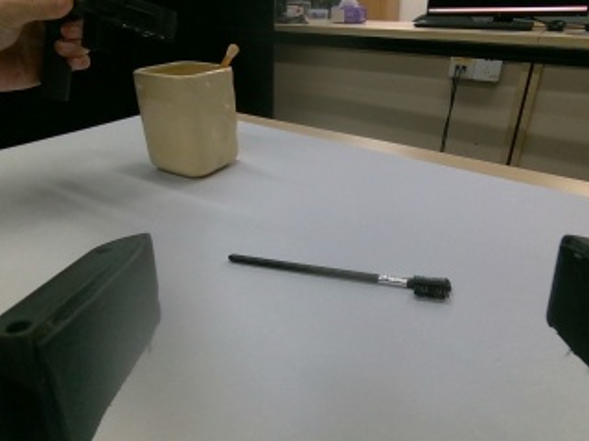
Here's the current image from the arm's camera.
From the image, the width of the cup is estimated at 9.6 cm.
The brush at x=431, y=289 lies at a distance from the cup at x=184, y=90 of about 29.5 cm.
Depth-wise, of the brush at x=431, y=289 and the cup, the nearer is the brush.
